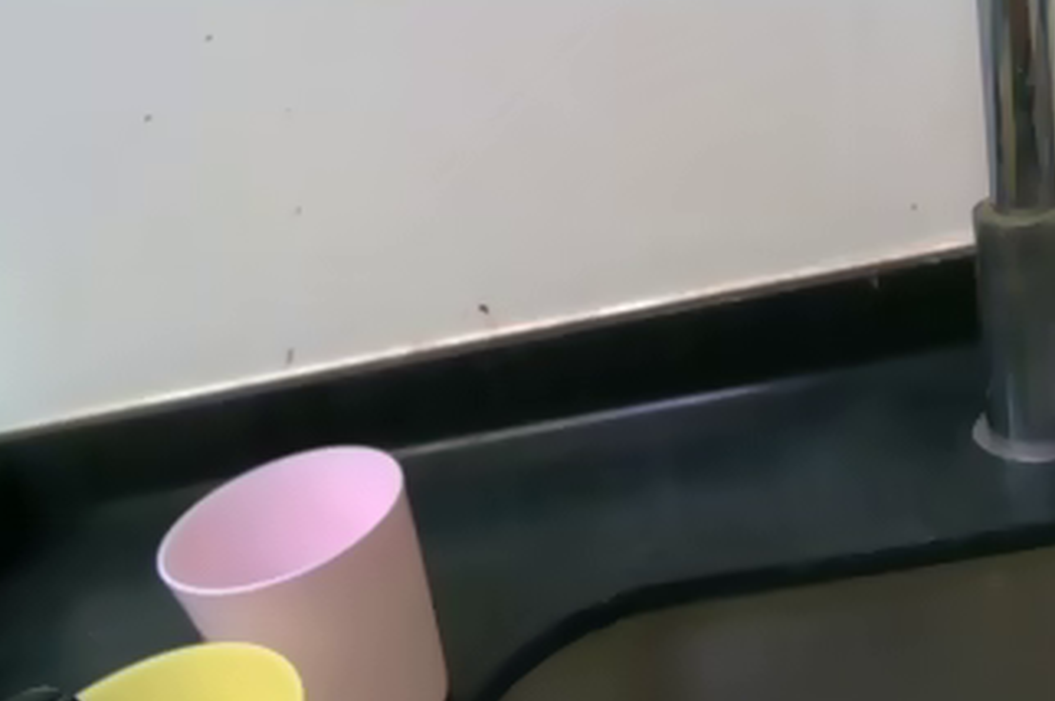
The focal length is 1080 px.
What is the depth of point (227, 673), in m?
0.269
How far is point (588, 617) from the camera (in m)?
0.378
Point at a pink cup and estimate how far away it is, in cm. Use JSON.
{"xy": [312, 587], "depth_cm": 30.2}
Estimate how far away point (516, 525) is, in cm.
44.8
